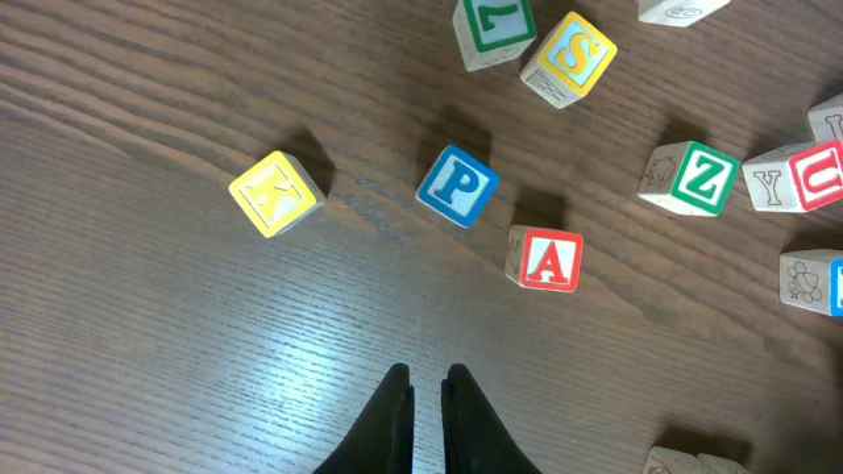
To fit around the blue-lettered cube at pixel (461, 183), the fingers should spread 0.03 metres.
